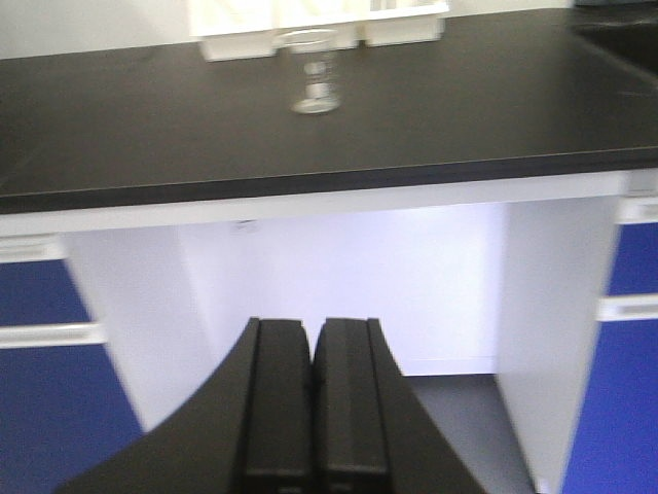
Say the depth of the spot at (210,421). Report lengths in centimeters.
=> 7.8 cm
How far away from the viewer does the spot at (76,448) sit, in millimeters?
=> 872 mm
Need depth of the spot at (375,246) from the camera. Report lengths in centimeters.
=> 112.8 cm
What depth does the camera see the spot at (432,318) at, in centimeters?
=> 119.3 cm
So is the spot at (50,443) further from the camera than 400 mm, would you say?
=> Yes
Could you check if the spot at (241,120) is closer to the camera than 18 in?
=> No
